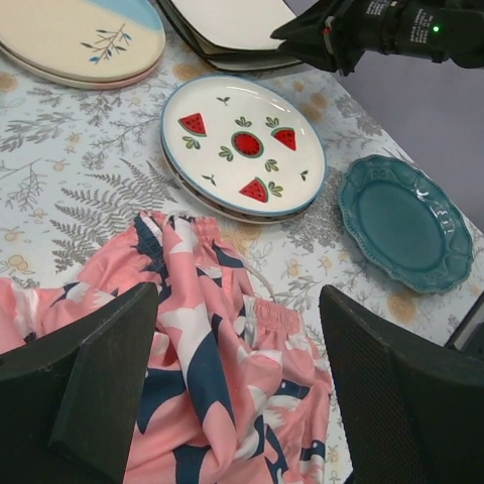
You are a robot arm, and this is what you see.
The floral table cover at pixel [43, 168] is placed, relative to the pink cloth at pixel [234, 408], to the left in this shot.
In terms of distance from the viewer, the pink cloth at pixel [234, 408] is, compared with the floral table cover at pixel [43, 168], closer.
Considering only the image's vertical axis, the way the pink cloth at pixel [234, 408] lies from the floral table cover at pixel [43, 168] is down.
